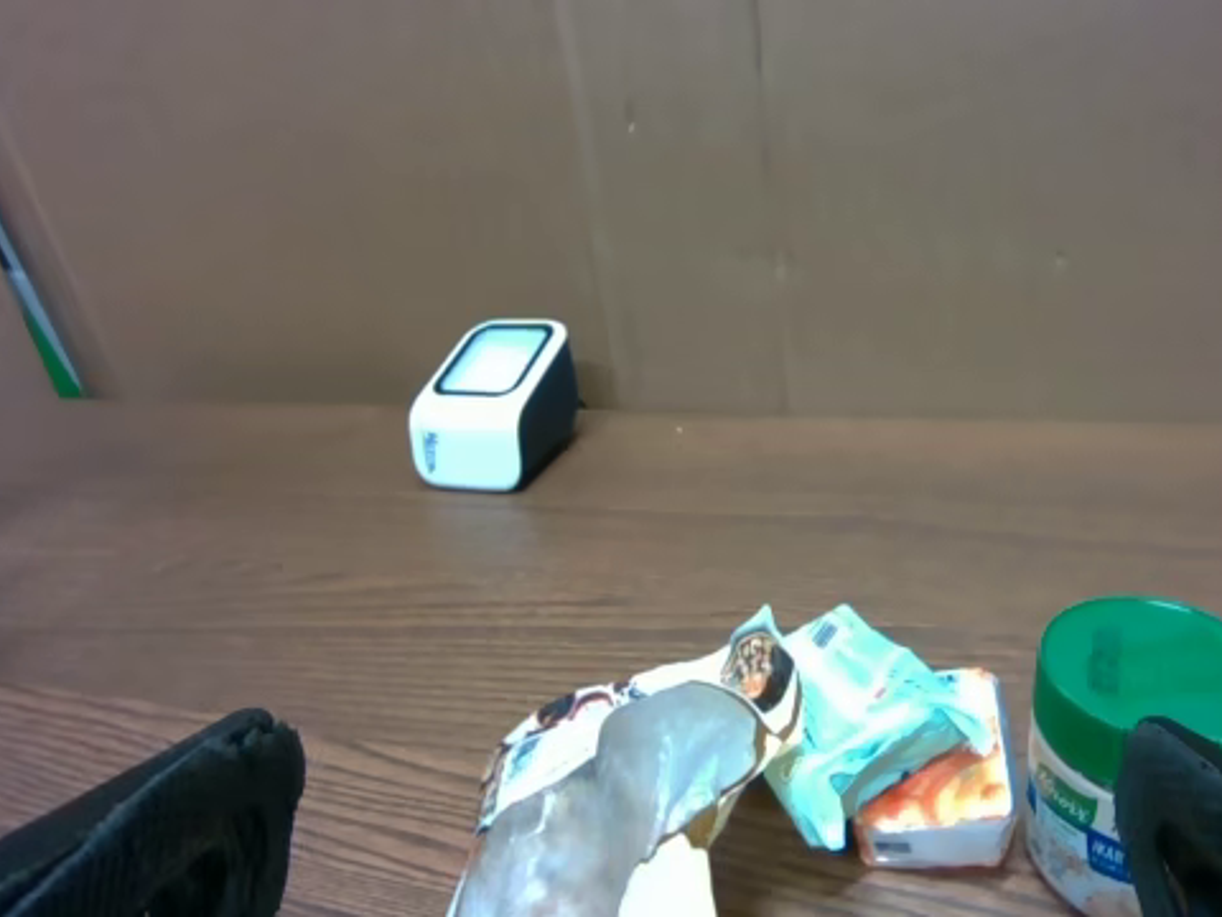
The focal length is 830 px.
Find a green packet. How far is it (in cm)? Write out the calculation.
Position in the image: (887, 714)
Edge pixels: (765, 775), (928, 666)
Span in pixels = sqrt((928 - 765)^2 + (775 - 666)^2) = 196 px
Physical span ≈ 7.0 cm
Depth = focal length * physical span / span in pixels = 830 * 7.0 / 196 = 29.6 cm
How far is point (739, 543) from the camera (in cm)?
48.7
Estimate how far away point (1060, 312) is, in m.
0.57
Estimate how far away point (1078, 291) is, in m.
0.56
